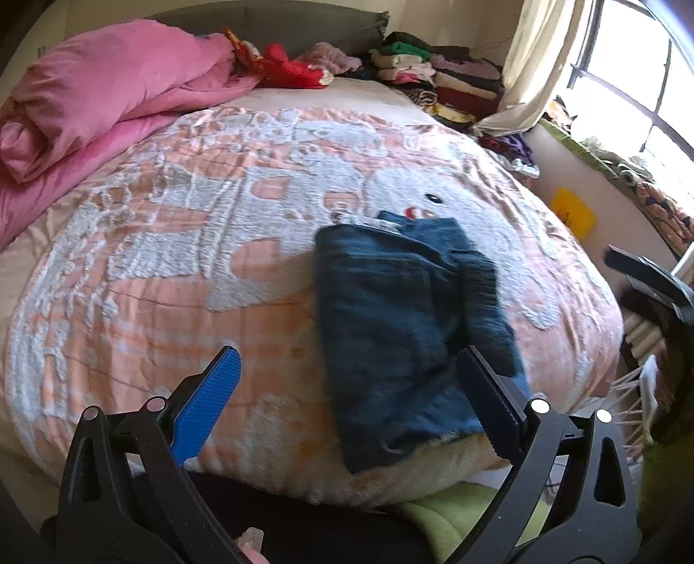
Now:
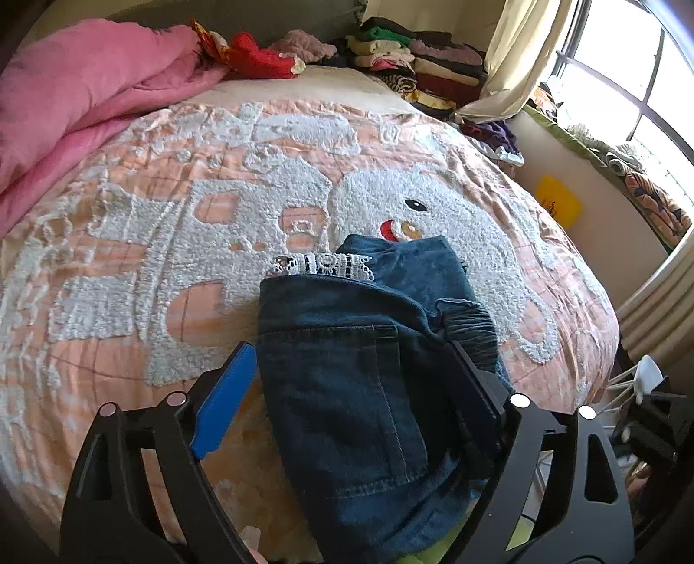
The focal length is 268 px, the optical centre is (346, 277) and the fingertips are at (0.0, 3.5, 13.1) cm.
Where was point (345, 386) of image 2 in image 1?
[383, 303]
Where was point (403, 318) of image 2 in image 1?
[428, 257]
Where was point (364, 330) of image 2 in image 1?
[399, 261]
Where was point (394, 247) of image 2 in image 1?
[416, 220]
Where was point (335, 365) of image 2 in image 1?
[376, 285]
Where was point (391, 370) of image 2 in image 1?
[421, 292]
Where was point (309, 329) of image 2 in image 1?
[357, 257]
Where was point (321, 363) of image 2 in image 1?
[365, 283]
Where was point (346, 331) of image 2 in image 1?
[386, 261]
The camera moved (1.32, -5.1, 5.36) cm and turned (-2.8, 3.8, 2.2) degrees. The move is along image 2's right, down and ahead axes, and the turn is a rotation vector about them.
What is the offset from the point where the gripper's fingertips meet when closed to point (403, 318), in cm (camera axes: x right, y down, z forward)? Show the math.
Same point in image 1: (428, 257)
Lens distortion: small
With the camera's turn undone = (428, 257) rotated by (2.8, -3.8, -2.2) degrees = (408, 241)
Parallax in y = 241 - 318 = -77 px
Pixels from centre = 241 - 277 = -36 px
Depth = (focal length · move down - pixels from centre · move ahead) / parallax = (268 · (-5.1) - (-36) · 5.36) / (-77) = (-1366.8 - (-192.96)) / (-77) = -1173.84 / (-77) = 15.2 cm
Right of the camera ≈ 3.4 cm
Down from the camera ≈ 2.4 cm
Offset = (right, down, depth) - fingertips = (3.4, 2.4, 15.2) - (0.0, 3.5, 13.1) = (3.4, -1.1, 2.1) cm
If I closed now, would that point be between the fingertips? no
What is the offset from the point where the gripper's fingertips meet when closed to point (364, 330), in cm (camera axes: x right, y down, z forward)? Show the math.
Same point in image 1: (399, 261)
Lens distortion: small
With the camera's turn undone = (399, 261) rotated by (2.8, -3.8, -2.2) degrees = (380, 246)
Parallax in y = 246 - 330 = -84 px
Pixels from centre = 246 - 277 = -31 px
Depth = (focal length · move down - pixels from centre · move ahead) / parallax = (268 · (-5.1) - (-31) · 5.36) / (-84) = (-1366.8 - (-166.16)) / (-84) = -1200.64 / (-84) = 14.3 cm
Right of the camera = (x - centre x) · depth / focal length = (364 - 346) · 14.3 / 268 = 1.0 cm
Down from the camera = (y - centre y) · depth / focal length = (330 - 277) · 14.3 / 268 = 2.8 cm
Offset = (right, down, depth) - fingertips = (1.0, 2.8, 14.3) - (0.0, 3.5, 13.1) = (1.0, -0.7, 1.2) cm
If I closed now, would that point be between the fingertips? maybe
